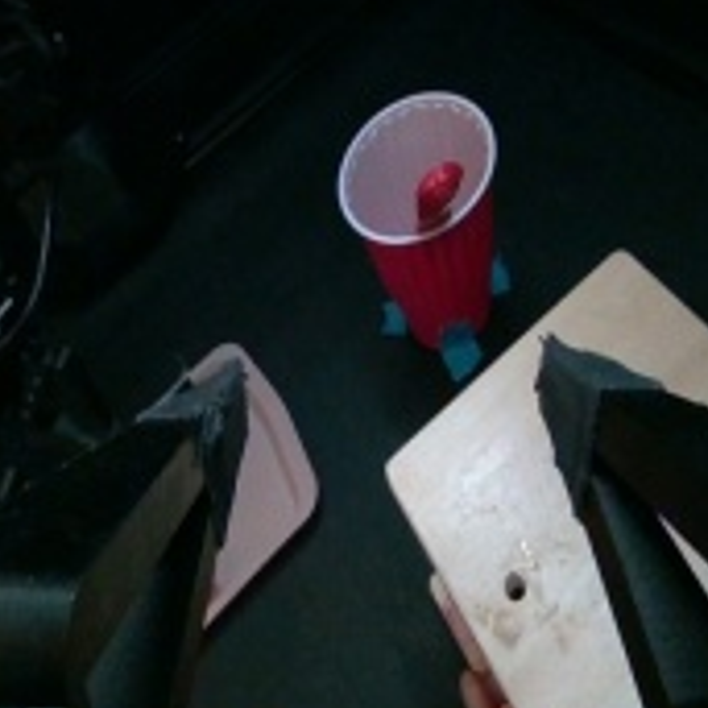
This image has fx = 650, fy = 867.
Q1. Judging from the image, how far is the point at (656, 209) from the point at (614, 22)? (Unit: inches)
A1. 7.1 in

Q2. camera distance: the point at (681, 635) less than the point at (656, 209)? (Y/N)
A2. Y

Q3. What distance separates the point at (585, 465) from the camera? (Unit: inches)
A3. 5.0 in

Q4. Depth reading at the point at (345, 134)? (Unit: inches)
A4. 27.7 in

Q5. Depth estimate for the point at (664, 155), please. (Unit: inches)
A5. 21.2 in

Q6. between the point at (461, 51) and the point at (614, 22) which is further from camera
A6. the point at (461, 51)

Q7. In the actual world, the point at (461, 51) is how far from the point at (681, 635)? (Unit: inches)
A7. 26.2 in

